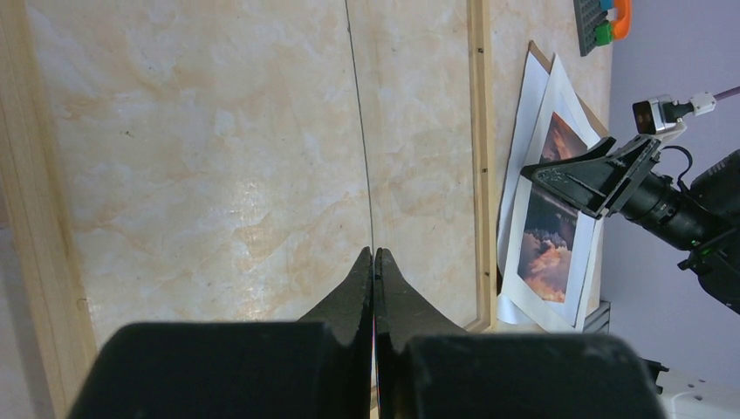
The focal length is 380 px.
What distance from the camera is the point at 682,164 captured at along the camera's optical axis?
74.6 centimetres

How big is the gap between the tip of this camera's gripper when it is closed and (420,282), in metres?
0.245

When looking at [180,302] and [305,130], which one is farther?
[305,130]

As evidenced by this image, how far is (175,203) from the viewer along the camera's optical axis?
22.1cm

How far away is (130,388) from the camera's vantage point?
0.099ft

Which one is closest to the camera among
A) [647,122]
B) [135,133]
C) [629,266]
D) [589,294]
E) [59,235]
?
[59,235]

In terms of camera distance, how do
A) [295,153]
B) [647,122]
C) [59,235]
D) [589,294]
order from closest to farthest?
1. [59,235]
2. [295,153]
3. [647,122]
4. [589,294]

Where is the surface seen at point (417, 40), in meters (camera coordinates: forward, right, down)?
(0.356, 0.039, -0.160)

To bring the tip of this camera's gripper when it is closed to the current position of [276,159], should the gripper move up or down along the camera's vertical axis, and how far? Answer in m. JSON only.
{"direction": "up", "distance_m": 0.055}

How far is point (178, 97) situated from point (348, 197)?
0.143 metres

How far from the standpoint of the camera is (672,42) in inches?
29.26

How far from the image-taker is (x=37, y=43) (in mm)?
176

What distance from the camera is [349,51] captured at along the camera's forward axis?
0.302m

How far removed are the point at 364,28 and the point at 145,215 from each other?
0.718ft

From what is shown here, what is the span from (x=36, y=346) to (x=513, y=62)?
526mm

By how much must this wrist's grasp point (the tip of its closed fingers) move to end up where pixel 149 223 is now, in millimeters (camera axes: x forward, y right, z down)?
(63, -129, -11)

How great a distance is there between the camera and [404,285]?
10.4 centimetres

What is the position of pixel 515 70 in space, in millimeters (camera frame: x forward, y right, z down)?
(492, 182, -183)

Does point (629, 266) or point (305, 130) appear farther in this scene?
point (629, 266)

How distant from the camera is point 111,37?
0.194 metres

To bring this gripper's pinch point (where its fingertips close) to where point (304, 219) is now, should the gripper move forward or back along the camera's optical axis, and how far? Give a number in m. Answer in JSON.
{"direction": "forward", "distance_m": 0.135}

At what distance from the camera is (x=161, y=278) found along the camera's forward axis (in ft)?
0.718

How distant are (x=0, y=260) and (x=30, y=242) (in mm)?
13

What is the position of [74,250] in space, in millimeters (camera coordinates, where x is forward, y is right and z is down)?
(190, -154, 21)

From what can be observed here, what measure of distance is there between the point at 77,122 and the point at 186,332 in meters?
0.210

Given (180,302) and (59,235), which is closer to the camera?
(59,235)

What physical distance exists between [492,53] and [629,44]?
1.806 ft
